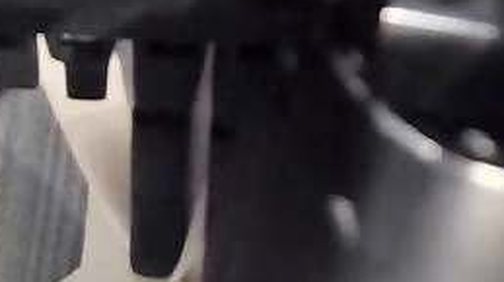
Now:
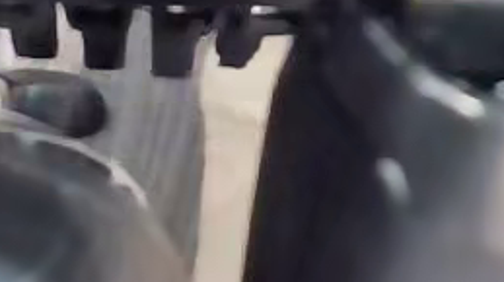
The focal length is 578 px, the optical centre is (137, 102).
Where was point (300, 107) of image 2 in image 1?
on the gripper
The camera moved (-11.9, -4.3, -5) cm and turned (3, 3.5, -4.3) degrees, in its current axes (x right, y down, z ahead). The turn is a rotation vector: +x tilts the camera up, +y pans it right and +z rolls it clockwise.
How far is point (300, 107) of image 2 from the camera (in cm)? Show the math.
Match in image 1: it moves with the camera, so can't triangulate
Estimated depth ≈ 6.2 cm
